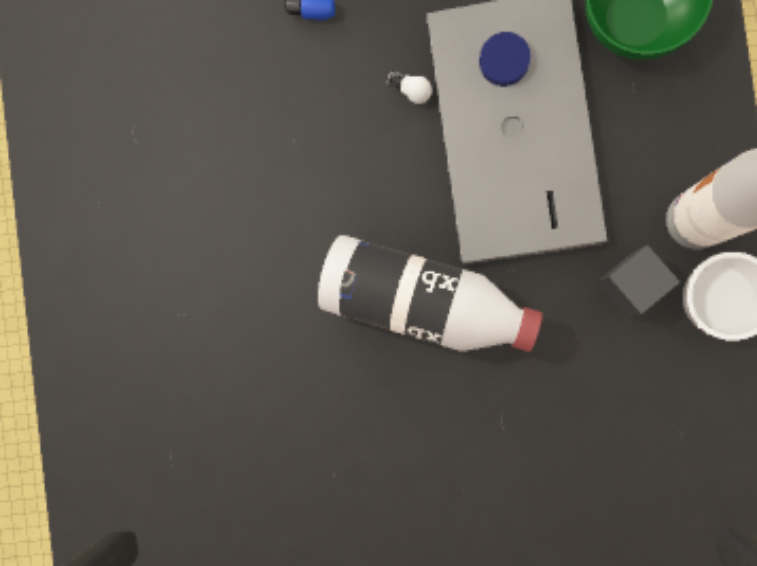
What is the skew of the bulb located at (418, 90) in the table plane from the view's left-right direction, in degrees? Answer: 27°
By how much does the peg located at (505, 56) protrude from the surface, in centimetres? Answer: 0.8cm
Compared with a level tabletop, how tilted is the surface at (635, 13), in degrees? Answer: 0°
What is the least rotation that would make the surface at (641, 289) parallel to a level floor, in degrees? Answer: 1°
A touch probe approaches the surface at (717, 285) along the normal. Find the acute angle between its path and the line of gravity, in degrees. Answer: 0°
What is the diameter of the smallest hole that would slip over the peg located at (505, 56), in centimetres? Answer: 3.7cm
